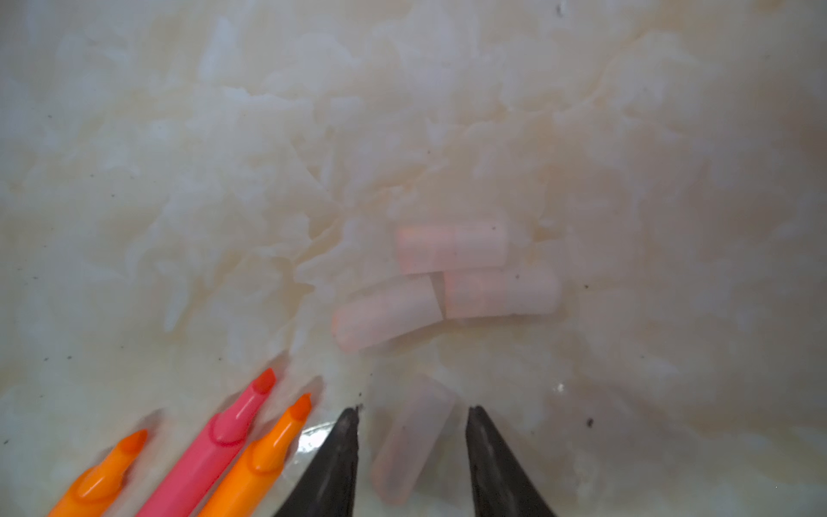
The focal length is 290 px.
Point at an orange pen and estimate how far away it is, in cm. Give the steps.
Pixel: (254, 472)
Edges: (245, 449), (279, 474)
Apparent span = sqrt((279 - 245)^2 + (474 - 449)^2) = 42 px
True span ≈ 1.4 cm
Depth = focal length * true span / apparent span = 290 * 1.4 / 42 = 9.7 cm
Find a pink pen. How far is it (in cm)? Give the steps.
Pixel: (216, 444)
Edges: (196, 437), (229, 463)
Apparent span = sqrt((229 - 196)^2 + (463 - 437)^2) = 42 px
True span ≈ 1.4 cm
Depth = focal length * true span / apparent span = 290 * 1.4 / 42 = 9.7 cm
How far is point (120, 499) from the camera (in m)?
0.113
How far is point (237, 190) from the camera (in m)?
0.112
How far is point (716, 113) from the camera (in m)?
0.099
